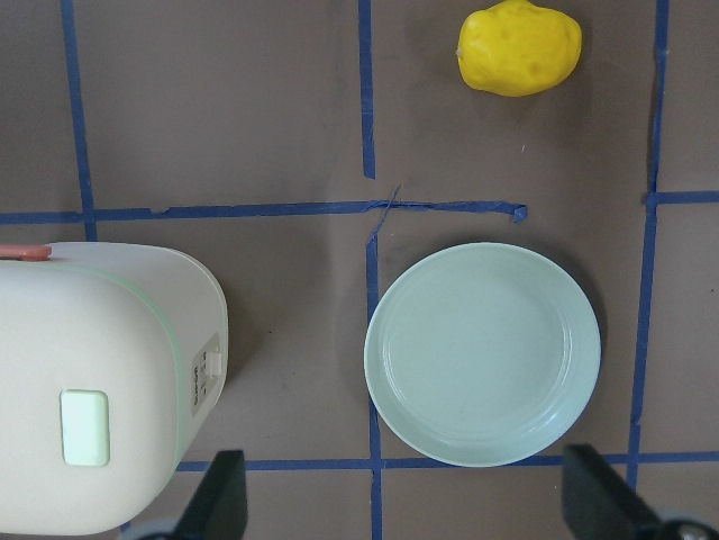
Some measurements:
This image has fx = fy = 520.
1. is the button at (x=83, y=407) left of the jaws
Yes
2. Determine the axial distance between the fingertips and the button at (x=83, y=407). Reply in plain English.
Measured along the approach axis, the fingertips are short of the button at (x=83, y=407) by 12.3 cm.
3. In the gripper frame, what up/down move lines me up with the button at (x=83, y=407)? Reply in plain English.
The up/down offset of the button at (x=83, y=407) from the tool axis, in the gripper frame, is 2.8 cm down.
